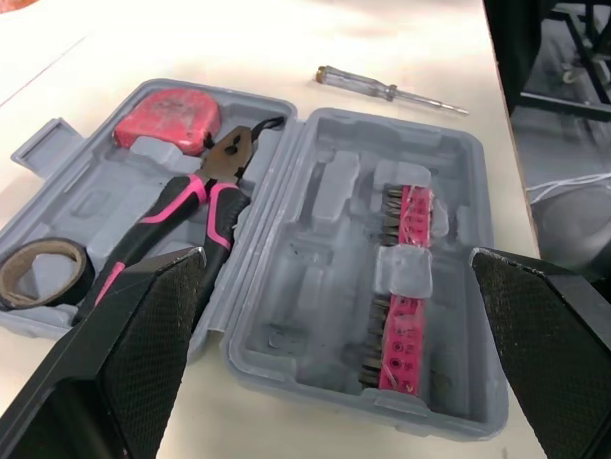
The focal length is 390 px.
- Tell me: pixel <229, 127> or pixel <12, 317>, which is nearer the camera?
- Pixel <12, 317>.
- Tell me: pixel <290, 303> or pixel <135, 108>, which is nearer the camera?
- Pixel <290, 303>.
